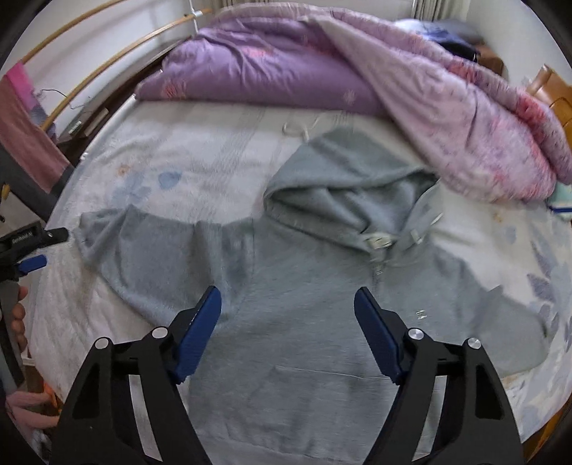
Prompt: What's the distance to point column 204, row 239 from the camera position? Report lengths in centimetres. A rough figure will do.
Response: 36 centimetres

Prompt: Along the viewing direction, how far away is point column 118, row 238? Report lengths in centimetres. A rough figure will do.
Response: 36 centimetres

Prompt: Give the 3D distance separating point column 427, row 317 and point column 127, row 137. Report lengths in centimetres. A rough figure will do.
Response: 86 centimetres

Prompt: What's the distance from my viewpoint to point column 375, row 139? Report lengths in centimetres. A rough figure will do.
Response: 49 centimetres

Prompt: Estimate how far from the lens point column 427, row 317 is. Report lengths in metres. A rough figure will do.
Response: 0.32 metres

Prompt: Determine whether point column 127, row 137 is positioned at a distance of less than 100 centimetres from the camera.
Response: yes

